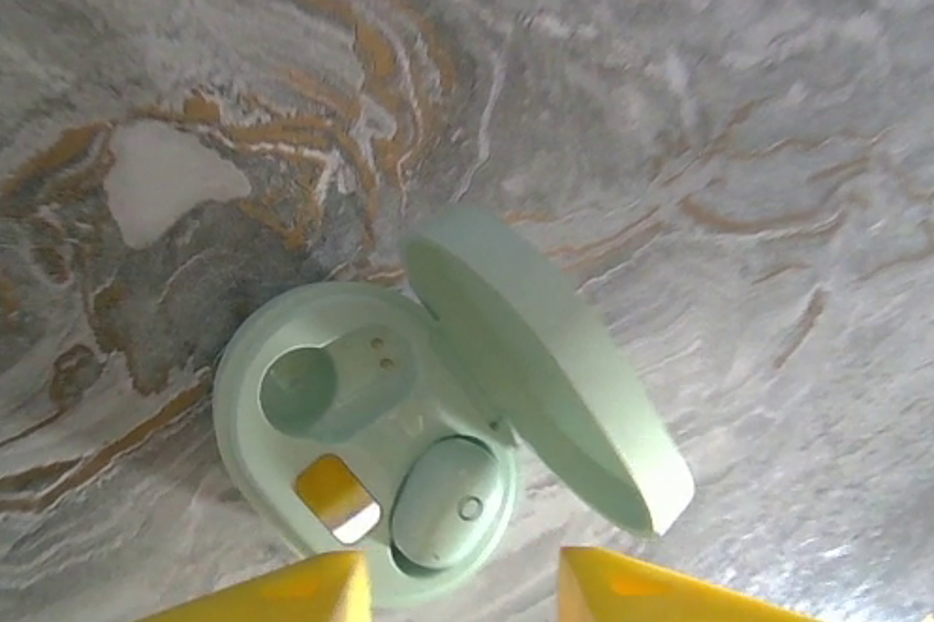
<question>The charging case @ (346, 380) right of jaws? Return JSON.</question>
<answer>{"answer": false}</answer>
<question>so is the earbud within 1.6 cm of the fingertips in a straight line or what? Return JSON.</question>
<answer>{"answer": false}</answer>
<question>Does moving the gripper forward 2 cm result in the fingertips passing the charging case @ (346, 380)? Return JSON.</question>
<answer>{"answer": false}</answer>
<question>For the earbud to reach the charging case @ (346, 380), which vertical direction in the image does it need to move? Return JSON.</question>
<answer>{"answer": "up"}</answer>
